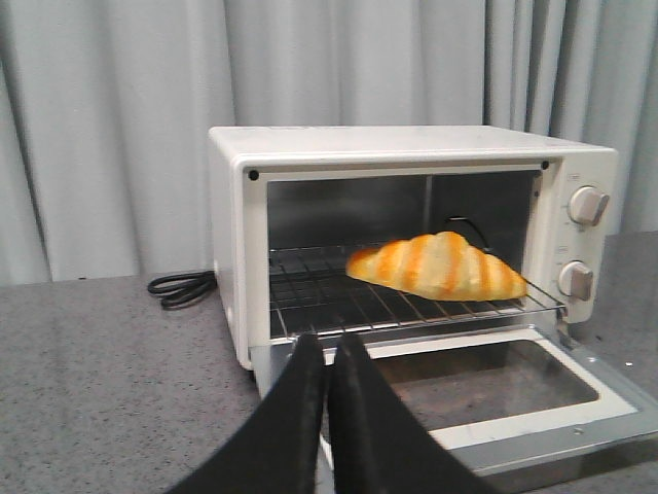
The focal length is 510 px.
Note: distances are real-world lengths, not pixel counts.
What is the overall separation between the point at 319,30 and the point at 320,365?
657mm

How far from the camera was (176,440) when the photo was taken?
1.245ft

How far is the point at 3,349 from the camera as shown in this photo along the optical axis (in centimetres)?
49.2

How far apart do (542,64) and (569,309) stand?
17.61 inches

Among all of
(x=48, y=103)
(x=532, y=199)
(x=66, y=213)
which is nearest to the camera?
(x=532, y=199)

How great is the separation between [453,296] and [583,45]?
570 millimetres

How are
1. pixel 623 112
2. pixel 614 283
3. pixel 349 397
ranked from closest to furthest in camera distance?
pixel 349 397, pixel 614 283, pixel 623 112

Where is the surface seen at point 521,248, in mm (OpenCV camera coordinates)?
(191, 22, 506)

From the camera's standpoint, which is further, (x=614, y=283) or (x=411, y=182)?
(x=614, y=283)

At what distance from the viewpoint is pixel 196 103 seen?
0.63 metres

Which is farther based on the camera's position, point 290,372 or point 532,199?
point 532,199

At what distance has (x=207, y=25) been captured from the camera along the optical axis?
609mm

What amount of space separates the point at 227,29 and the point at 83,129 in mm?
214

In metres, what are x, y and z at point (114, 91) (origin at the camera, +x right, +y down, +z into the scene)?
(-0.262, -0.165, 0.622)

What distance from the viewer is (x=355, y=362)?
9.6cm

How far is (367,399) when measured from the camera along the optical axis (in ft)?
0.27

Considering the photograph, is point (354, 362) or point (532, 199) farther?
point (532, 199)

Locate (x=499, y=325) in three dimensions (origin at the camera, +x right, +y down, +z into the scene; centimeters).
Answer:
(15.9, 9.3, 47.7)

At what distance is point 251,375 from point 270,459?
0.40m

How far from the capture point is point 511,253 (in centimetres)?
52.3

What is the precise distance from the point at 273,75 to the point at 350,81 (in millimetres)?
109

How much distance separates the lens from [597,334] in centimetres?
55.3

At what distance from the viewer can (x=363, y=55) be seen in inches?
27.19
